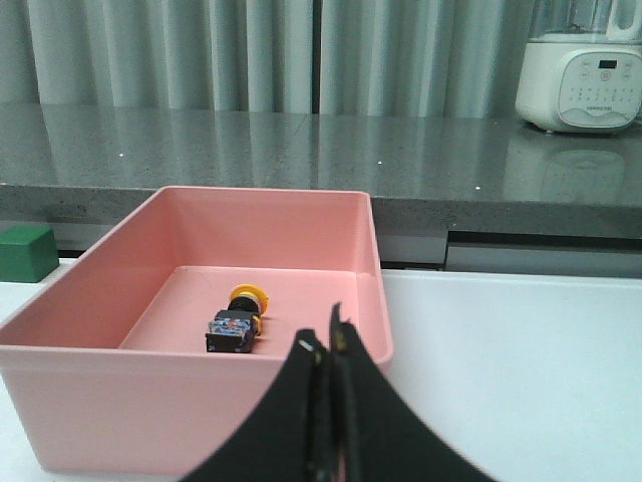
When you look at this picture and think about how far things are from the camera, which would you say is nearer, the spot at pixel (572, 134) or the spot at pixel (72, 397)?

The spot at pixel (72, 397).

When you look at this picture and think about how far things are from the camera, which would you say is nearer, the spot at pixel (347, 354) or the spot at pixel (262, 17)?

The spot at pixel (347, 354).

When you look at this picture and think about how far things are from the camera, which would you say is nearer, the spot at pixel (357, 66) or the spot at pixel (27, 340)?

The spot at pixel (27, 340).

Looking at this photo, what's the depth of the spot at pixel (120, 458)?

Around 31.6 cm.

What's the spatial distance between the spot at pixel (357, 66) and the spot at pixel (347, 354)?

Around 112.8 cm.

